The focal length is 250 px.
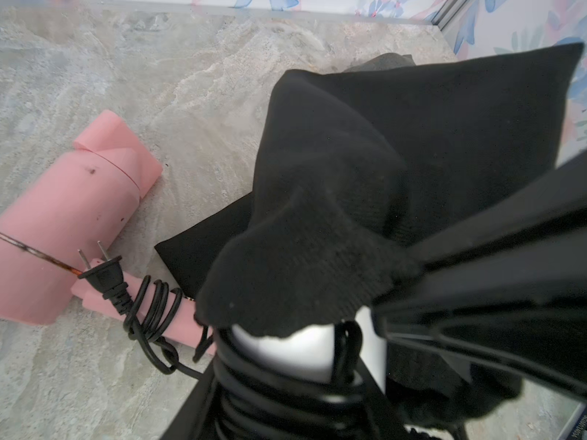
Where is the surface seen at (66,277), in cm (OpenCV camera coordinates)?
(-16.6, 3.9, 17.3)

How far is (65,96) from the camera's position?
0.838 feet

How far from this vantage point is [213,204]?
0.277 meters

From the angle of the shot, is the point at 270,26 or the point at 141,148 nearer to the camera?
the point at 141,148

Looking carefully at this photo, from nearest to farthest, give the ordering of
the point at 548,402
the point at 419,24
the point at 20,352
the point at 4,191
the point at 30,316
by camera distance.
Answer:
the point at 30,316
the point at 20,352
the point at 4,191
the point at 548,402
the point at 419,24

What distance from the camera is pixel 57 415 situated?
0.594ft

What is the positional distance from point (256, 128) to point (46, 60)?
9.21 inches

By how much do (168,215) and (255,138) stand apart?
0.142 meters

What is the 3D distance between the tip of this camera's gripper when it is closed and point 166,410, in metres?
0.185

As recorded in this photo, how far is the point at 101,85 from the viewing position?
0.272m

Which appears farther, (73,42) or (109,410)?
(73,42)

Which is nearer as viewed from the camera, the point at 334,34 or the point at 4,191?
the point at 4,191

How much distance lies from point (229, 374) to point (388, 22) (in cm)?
67.0

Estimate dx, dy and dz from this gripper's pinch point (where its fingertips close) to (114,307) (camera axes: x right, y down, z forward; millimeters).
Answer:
(-133, 10, 87)

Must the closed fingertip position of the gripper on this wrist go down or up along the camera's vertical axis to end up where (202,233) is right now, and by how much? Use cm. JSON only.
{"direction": "up", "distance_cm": 3.8}

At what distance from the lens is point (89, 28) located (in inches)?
11.37

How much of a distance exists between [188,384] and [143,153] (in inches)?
8.11

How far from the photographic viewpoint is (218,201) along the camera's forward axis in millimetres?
280

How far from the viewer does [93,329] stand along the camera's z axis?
0.205 meters

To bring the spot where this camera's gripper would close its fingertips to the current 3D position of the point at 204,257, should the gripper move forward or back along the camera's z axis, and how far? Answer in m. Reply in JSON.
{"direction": "forward", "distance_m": 0.157}

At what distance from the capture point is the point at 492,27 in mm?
577

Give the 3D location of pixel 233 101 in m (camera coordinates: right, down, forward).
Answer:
(-0.081, -0.149, 0.330)

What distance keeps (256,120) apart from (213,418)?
322 mm

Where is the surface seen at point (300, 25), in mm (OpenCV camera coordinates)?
(11, -312, 427)

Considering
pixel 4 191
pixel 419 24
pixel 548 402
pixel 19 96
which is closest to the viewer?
pixel 4 191

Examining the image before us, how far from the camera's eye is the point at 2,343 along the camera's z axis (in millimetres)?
183

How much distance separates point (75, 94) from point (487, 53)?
80.2 centimetres
